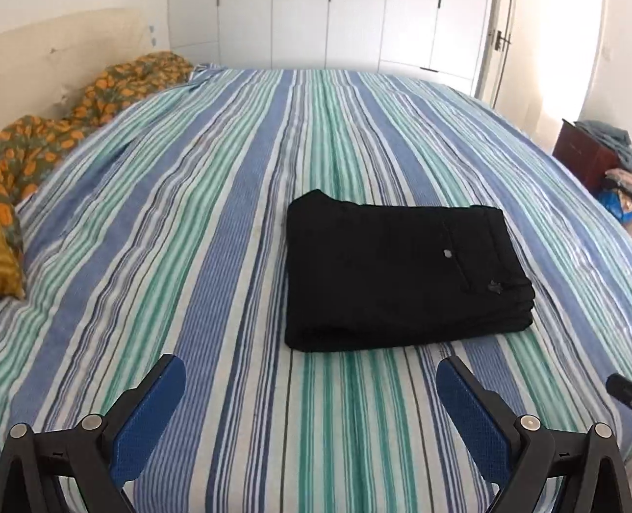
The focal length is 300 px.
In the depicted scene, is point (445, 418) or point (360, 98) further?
point (360, 98)

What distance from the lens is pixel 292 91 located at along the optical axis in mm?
1018

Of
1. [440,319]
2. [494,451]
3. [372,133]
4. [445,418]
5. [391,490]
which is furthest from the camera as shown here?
[372,133]

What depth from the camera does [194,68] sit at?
1231mm

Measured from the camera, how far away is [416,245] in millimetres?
374

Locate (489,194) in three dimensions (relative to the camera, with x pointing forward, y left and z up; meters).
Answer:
(0.544, -0.359, 0.132)

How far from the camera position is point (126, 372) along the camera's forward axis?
0.253m

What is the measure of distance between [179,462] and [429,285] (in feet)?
1.035

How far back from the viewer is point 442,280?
33.3 centimetres

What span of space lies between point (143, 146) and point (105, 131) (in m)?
0.137

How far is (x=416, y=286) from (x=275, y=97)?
2.944 ft

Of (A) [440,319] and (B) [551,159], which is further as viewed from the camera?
(B) [551,159]

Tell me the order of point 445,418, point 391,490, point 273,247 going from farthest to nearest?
1. point 273,247
2. point 445,418
3. point 391,490

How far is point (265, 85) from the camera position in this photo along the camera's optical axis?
107.6 cm

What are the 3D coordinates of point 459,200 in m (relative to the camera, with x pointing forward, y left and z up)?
(0.514, -0.267, 0.107)

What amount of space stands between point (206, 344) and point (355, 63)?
2260mm

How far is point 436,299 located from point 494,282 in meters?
0.085

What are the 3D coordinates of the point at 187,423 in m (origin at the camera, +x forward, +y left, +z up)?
(0.224, 0.116, -0.149)

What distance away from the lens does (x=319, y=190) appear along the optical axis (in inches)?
18.52

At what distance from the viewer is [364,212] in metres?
0.423

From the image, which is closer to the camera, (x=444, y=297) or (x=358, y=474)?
(x=358, y=474)

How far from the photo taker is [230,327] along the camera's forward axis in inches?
12.28

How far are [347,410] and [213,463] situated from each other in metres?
0.130
